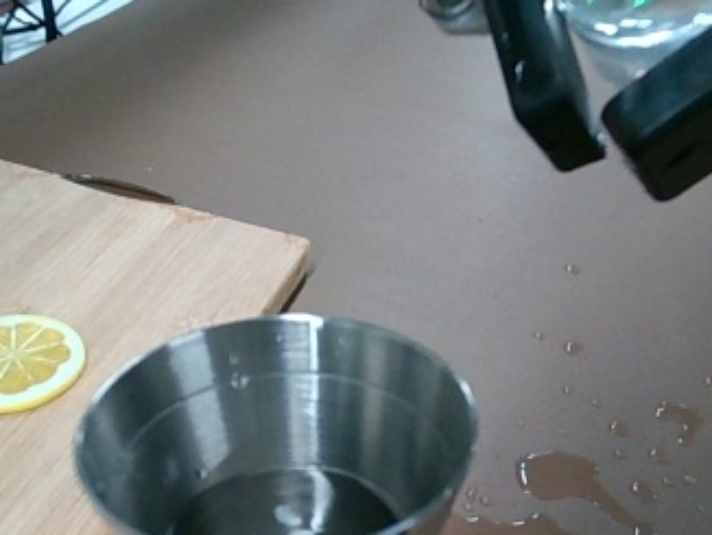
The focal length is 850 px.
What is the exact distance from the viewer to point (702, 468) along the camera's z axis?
1.244 feet

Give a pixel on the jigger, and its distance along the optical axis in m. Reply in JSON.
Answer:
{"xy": [276, 450], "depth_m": 0.128}

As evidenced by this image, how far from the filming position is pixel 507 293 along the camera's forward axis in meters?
0.476

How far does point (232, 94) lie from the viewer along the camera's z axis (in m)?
0.649

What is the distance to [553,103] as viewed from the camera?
150mm

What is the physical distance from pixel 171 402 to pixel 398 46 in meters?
0.695

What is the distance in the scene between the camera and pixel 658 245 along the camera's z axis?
1.777 ft

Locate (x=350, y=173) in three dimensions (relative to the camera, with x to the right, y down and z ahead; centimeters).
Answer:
(-0.4, -6.1, 57.1)

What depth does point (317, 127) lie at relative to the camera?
0.621m

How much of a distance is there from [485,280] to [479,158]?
0.156 metres

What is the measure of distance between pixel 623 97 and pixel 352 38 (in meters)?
0.670

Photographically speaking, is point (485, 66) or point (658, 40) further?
point (485, 66)

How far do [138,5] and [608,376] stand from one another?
1.851 feet

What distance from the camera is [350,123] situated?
0.632 metres

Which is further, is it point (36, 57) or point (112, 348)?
point (36, 57)

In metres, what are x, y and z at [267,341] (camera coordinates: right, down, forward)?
(-0.013, 0.011, 0.126)

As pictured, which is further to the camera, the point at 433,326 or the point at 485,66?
the point at 485,66

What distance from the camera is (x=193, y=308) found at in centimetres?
40.0
